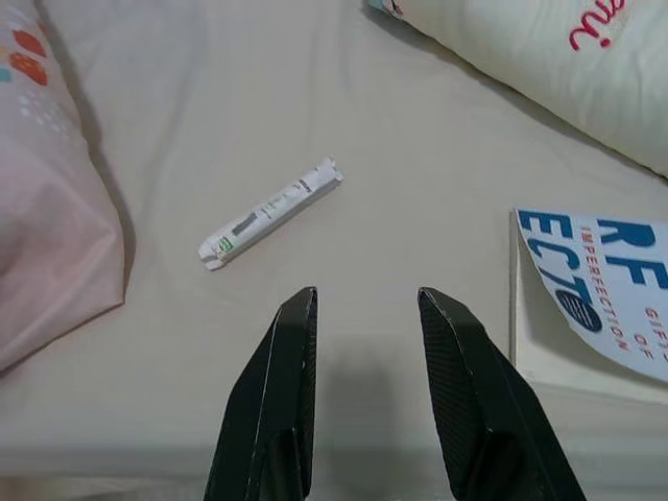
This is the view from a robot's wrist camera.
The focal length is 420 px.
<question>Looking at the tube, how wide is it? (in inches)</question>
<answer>1.0</answer>
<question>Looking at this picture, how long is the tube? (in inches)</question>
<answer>5.8</answer>
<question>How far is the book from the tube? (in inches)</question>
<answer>10.0</answer>
